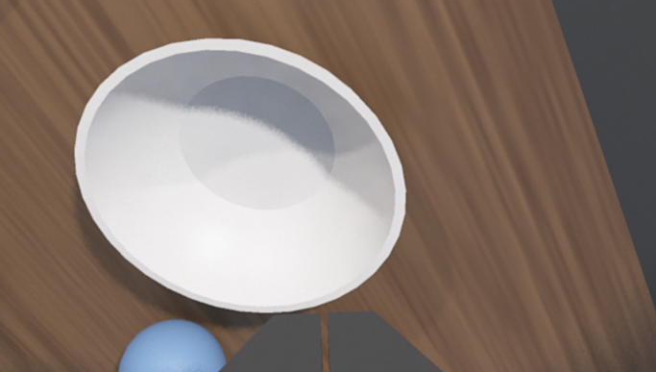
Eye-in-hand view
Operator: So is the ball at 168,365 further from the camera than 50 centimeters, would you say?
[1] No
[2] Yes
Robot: 1
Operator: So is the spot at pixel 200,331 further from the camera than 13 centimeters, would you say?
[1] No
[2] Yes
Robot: 2
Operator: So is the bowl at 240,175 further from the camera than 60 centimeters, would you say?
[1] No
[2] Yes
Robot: 1
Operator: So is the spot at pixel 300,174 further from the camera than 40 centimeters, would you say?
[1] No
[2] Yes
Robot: 1
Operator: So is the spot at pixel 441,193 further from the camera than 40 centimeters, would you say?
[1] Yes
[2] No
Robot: 2
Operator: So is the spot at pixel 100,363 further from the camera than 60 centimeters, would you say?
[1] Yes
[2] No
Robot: 2
